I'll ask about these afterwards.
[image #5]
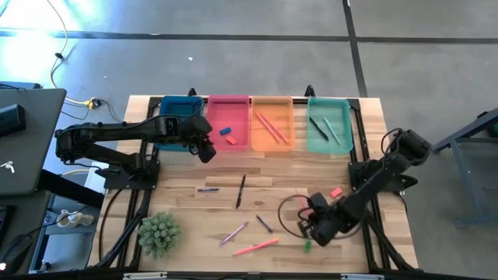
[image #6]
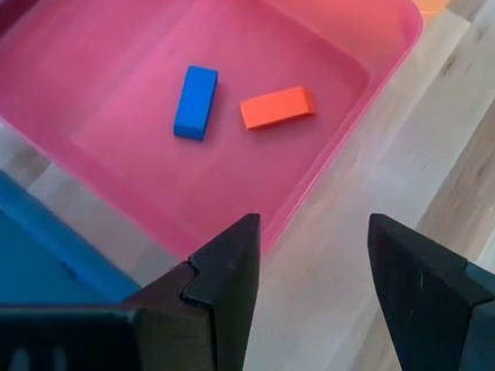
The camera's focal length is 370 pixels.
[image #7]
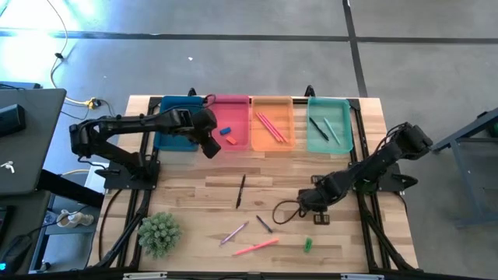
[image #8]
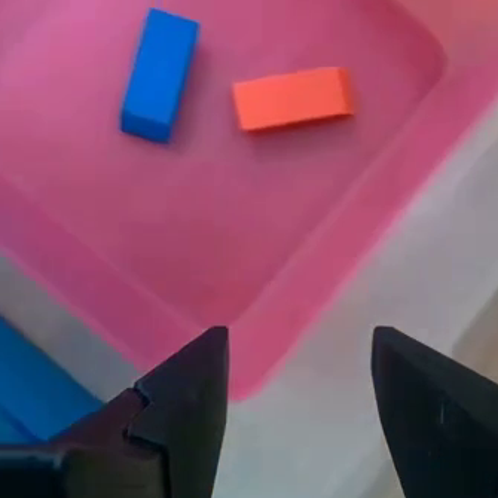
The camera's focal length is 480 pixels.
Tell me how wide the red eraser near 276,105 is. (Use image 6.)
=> 2.2 centimeters wide.
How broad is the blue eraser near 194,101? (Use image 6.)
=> It measures about 2.2 centimeters.
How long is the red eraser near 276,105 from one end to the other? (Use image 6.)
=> Best guess, 4.9 centimeters.
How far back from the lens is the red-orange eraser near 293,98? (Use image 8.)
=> About 19.4 centimeters from the camera.
